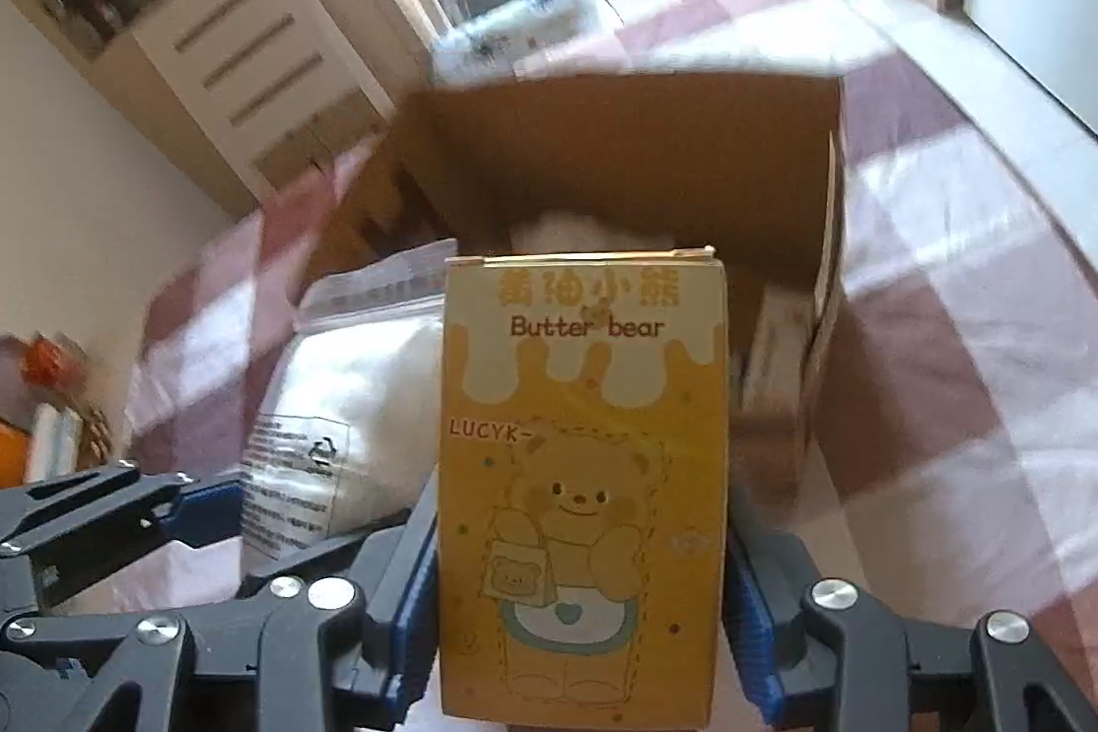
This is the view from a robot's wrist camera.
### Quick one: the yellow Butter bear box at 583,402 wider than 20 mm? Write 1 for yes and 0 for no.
1

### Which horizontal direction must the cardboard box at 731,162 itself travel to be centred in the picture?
left

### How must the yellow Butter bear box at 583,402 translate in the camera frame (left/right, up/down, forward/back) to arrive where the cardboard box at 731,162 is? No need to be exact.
right 74 mm, up 89 mm, forward 190 mm

